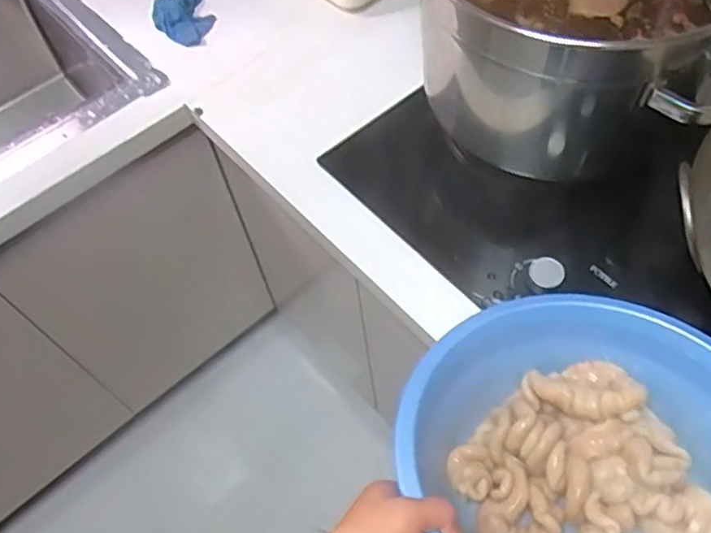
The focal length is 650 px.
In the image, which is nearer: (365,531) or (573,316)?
(365,531)

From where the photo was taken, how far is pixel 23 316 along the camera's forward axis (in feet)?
3.690

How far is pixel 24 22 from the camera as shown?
123.5cm

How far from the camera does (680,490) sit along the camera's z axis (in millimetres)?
555

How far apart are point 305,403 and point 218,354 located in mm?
303

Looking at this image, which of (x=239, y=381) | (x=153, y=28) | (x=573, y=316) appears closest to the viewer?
(x=573, y=316)

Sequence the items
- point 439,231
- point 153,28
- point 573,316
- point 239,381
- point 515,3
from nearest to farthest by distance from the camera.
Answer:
point 573,316 → point 515,3 → point 439,231 → point 153,28 → point 239,381

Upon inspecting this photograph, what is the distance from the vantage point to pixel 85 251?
3.608ft

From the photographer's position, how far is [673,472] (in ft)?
1.757

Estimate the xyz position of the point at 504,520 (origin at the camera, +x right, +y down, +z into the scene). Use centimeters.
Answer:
(12.6, 21.4, 54.6)

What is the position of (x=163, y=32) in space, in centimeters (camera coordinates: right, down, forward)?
(-30.3, -37.2, 103.3)

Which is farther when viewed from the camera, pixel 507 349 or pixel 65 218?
pixel 65 218

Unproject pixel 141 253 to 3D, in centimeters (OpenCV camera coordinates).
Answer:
(-39.4, -2.6, 121.9)

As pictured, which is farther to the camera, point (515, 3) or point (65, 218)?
point (65, 218)

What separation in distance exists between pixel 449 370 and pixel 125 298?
0.897 m

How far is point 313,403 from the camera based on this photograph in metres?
1.802

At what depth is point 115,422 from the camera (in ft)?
4.958

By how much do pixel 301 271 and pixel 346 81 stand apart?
0.682 m

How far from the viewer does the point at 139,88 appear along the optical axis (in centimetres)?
99.3

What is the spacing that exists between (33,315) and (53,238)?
0.193m

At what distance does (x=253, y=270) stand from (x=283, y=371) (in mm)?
358

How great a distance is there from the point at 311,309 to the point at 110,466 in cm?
61.1

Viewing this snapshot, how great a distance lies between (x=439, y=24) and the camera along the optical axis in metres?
0.681
